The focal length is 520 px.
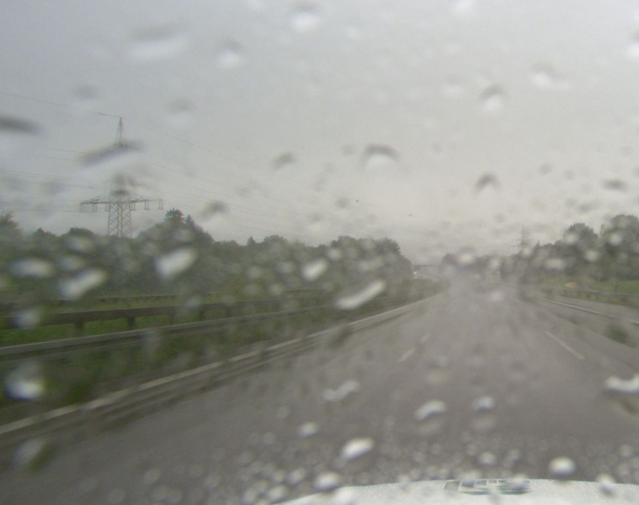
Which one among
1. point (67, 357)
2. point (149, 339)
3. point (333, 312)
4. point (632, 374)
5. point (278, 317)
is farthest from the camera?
point (333, 312)

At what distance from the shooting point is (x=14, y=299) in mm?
12115

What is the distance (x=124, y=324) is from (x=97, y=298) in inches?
103

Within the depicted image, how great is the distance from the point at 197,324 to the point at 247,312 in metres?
3.39

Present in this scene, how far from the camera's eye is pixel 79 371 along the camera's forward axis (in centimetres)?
967

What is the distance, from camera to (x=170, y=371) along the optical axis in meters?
11.2

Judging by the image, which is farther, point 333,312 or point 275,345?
point 333,312

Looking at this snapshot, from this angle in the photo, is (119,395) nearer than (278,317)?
Yes

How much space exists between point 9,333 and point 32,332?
377 mm

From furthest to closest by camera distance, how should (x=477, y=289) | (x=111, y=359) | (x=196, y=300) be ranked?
(x=477, y=289)
(x=196, y=300)
(x=111, y=359)

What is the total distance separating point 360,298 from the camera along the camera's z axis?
96.4 feet

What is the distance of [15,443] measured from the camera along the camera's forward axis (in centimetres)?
834

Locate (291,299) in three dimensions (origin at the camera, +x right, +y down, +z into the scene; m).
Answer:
(-0.75, 1.70, 19.78)

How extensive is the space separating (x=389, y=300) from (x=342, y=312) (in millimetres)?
12269

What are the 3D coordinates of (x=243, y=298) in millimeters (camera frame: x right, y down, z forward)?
(-2258, 1569, 19052)

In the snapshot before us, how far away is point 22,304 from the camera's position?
1232cm

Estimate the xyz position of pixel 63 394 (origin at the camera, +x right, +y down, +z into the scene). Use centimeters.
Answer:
(-344, 206, 889)

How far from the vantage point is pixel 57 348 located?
31.0 feet

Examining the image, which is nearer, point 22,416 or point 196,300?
point 22,416

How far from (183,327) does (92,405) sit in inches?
184

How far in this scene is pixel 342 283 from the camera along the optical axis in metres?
32.8

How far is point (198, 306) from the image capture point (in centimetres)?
1399

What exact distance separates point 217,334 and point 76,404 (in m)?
6.46
